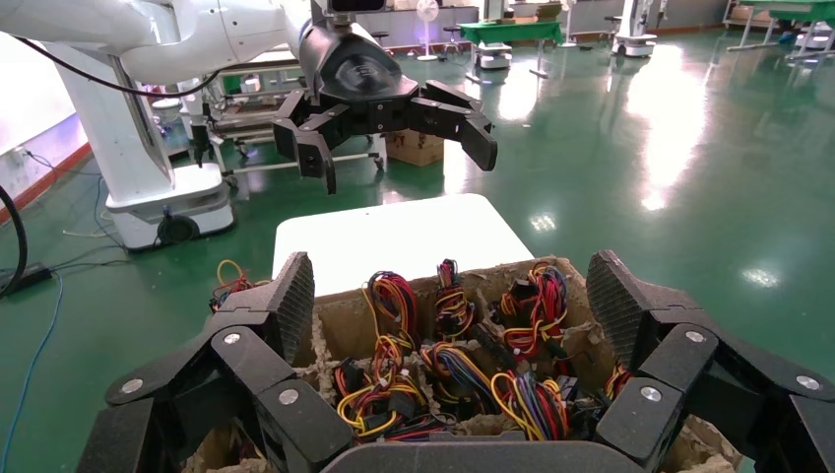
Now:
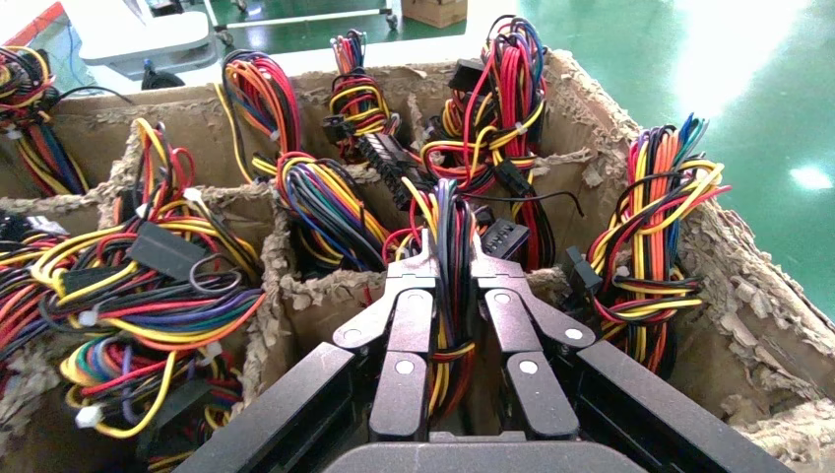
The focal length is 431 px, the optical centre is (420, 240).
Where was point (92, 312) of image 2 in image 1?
[381, 438]
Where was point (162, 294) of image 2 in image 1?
[416, 427]
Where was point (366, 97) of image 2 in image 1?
[458, 297]
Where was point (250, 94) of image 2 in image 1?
[385, 296]
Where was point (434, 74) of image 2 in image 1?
[490, 275]
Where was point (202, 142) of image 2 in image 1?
[348, 323]
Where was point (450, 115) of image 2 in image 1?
[506, 303]
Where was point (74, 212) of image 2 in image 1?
[301, 378]
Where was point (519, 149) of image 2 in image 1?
[555, 330]
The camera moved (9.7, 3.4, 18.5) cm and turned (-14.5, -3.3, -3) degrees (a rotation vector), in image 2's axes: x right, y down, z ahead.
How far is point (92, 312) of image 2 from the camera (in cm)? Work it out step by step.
Same point in image 1: (381, 438)
Lens distortion: small
With the camera's turn undone = (381, 438) rotated by (14.5, 3.3, 3) degrees = (401, 315)
Shift in x = 401 − 92 = 309 px
Pixels from centre = 401 − 420 = -19 px
Depth = (focal length × move right − pixels from centre × move ahead) ÷ shift = (431 × 9.7 − (-19) × 18.5) ÷ 309 = (4180.7 − (-351.5)) ÷ 309 = 4532.2 ÷ 309 = 14.7 cm
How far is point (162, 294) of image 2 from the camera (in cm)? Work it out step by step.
Same point in image 1: (416, 427)
Lens distortion: small
With the camera's turn undone = (416, 427) rotated by (14.5, 3.3, 3) degrees = (434, 308)
Shift in x = 434 − 162 = 272 px
Pixels from centre = 434 − 420 = 14 px
Depth = (focal length × move right − pixels from centre × move ahead) ÷ shift = (431 × 9.7 − 14 × 18.5) ÷ 272 = (4180.7 − 259) ÷ 272 = 3921.7 ÷ 272 = 14.4 cm
